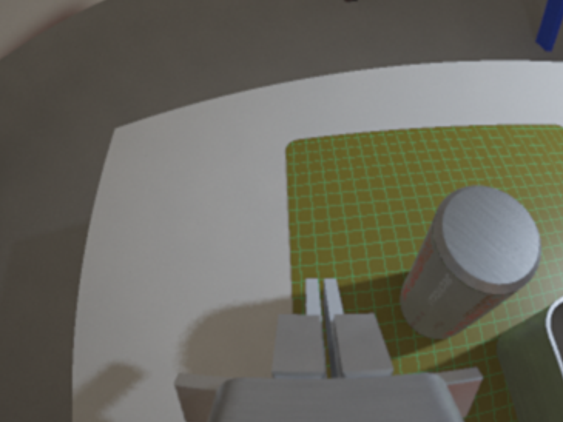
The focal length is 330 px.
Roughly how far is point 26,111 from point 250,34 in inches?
70.78

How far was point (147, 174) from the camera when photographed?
38.7 cm

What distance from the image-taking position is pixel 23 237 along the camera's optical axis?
4.020ft

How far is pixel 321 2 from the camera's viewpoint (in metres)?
1.919

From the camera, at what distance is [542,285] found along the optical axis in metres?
0.233

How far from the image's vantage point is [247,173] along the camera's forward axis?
358 mm

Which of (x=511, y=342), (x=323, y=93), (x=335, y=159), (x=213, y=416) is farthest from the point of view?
(x=323, y=93)

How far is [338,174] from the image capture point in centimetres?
33.6

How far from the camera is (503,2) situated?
69.91 inches

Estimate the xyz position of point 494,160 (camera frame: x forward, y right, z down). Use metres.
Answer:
(0.314, 0.236, -0.058)

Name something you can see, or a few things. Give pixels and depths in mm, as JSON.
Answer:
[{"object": "can", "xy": [469, 261], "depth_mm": 142}]

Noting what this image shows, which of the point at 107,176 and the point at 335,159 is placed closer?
the point at 335,159

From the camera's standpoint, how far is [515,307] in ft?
0.753

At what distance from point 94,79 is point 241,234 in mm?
2209

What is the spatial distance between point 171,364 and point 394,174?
28.0 cm

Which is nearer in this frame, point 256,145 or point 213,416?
point 213,416

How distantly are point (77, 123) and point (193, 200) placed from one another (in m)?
1.737

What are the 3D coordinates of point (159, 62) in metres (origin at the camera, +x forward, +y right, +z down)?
(1.794, -0.745, -0.909)
